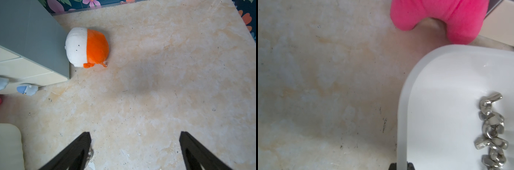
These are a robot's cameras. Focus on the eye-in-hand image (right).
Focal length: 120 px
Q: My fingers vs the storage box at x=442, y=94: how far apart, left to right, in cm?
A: 4.9cm right
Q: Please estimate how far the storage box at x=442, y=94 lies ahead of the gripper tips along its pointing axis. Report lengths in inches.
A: 3.2in
